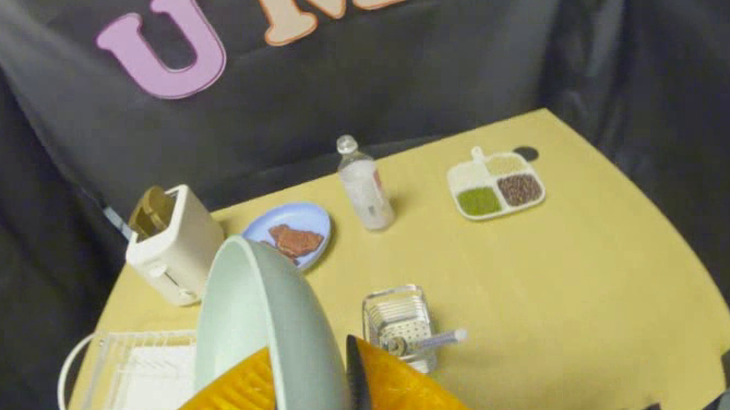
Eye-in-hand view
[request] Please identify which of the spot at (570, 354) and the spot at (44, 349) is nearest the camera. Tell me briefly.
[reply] The spot at (570, 354) is nearer.
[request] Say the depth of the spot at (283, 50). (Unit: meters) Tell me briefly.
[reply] Approximately 0.711 m.
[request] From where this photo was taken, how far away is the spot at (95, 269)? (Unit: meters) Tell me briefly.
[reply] Somewhere near 0.817 m.
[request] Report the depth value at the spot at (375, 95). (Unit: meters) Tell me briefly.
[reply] The camera is 0.809 m from the spot at (375, 95).
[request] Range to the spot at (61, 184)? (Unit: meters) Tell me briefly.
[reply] Around 0.766 m.
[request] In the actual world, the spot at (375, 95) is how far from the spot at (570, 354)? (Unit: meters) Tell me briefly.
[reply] Around 0.720 m.
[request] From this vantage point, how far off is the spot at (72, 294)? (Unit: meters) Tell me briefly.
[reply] About 0.700 m from the camera.
